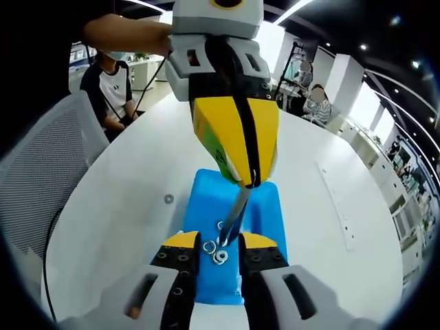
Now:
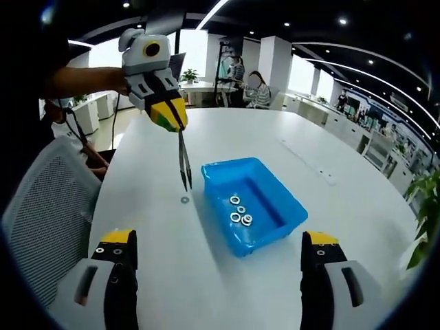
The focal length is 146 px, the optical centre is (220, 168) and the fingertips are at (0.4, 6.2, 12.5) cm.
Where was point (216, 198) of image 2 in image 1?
[196, 213]
